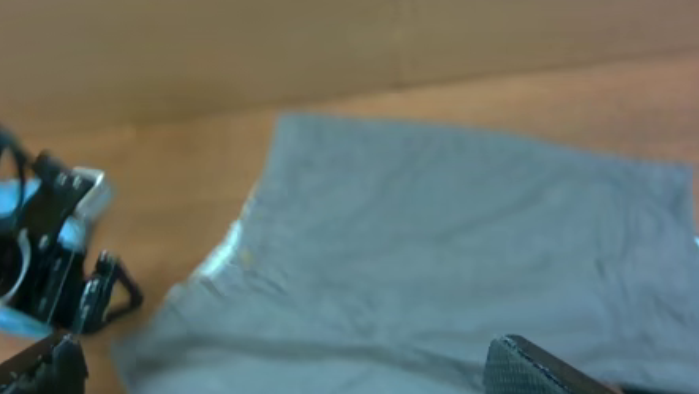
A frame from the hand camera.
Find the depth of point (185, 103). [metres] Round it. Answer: approximately 0.78 m
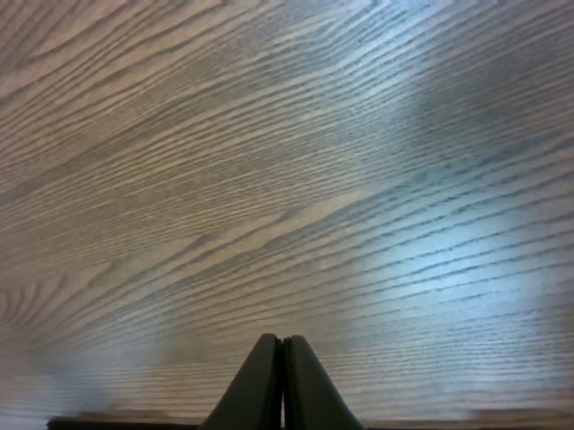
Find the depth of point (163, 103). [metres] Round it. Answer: approximately 0.25 m
